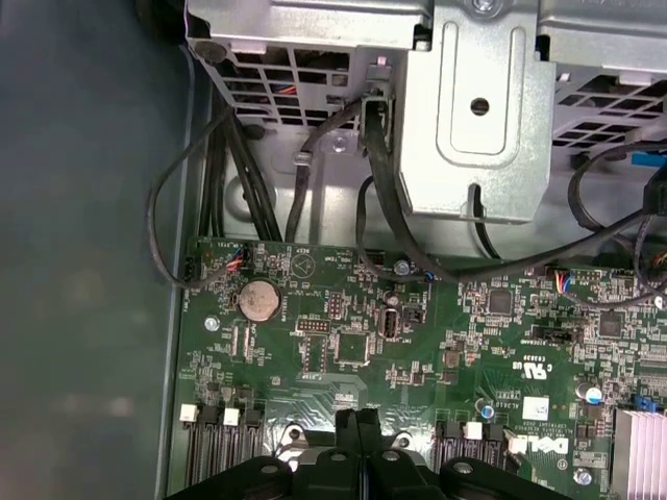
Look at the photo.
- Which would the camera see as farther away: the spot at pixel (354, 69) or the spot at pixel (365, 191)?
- Probably the spot at pixel (365, 191).
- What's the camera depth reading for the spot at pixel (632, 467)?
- Depth: 8.0in.
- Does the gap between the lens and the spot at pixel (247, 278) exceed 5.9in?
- Yes.
